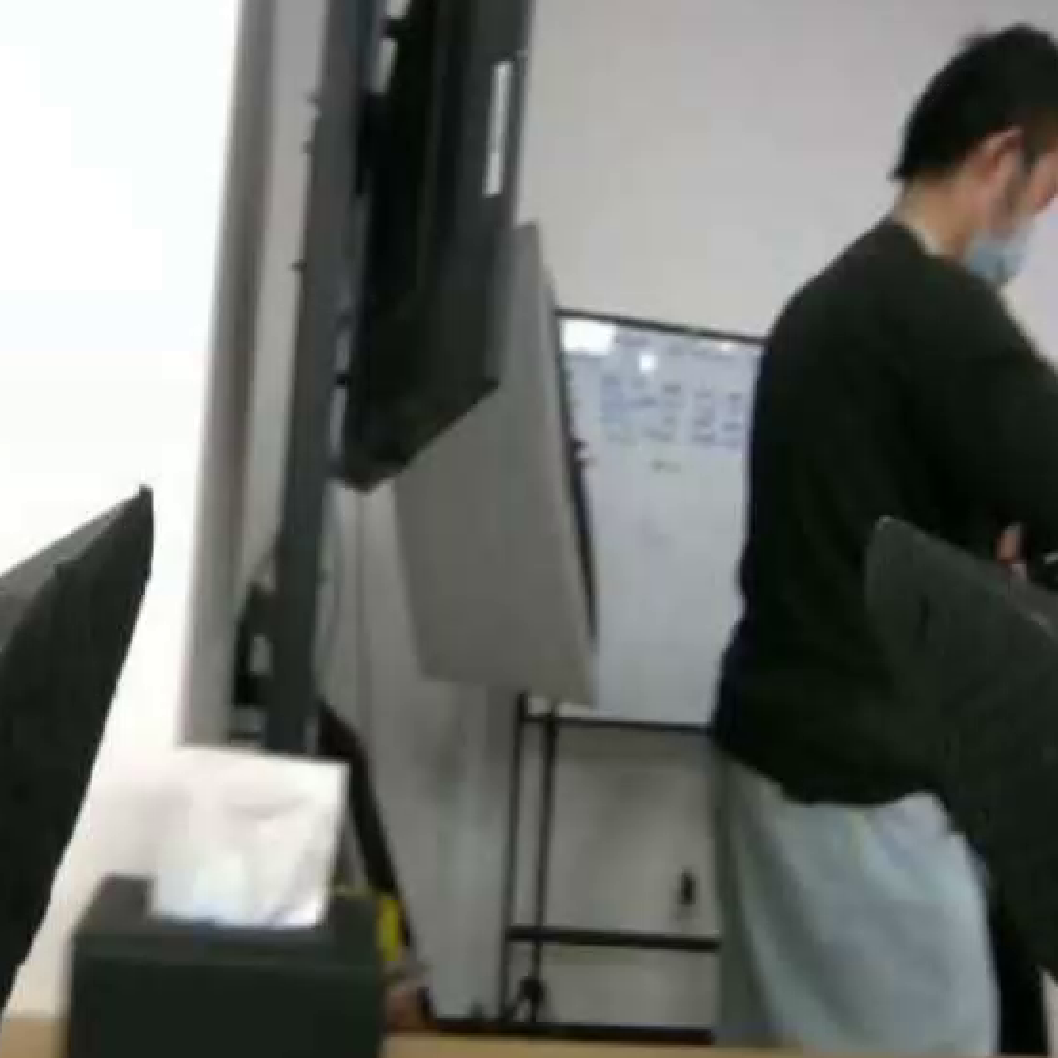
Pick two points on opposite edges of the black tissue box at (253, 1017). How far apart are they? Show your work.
Real span ≈ 18.7 cm
Endpoints: (69, 1005), (384, 1027)
Apparent span = √((384 − 69)² + (1027 − 1005)²) = 316 px
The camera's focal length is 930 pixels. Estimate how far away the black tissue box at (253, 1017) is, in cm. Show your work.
Distance = focal length × real span / apparent span = 930 × 18.7 / 316 = 55.0 cm
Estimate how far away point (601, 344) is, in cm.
264.8
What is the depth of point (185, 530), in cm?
72.2
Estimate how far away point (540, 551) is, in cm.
178.9
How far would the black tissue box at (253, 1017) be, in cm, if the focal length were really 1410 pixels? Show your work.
Distance = focal length × real span / apparent span = 1410 × 18.7 / 316 = 83.4 cm
